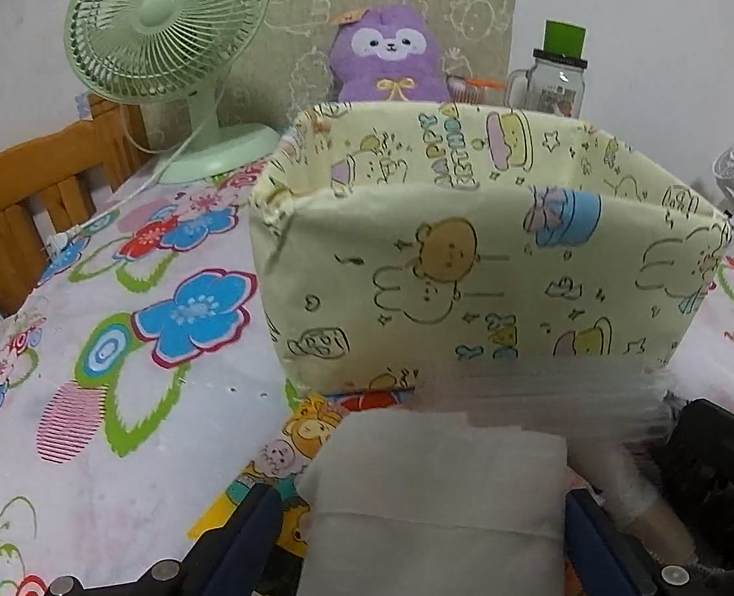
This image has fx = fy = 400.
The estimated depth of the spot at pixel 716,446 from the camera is ten centimetres.
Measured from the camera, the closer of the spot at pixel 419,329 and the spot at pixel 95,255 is the spot at pixel 419,329.
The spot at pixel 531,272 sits thirteen centimetres from the camera.
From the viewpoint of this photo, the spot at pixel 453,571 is eight centimetres away.
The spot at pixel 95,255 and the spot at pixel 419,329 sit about thirty-three centimetres from each other.
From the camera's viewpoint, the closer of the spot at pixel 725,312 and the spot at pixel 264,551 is the spot at pixel 264,551.
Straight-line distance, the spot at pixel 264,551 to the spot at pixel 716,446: sixteen centimetres.
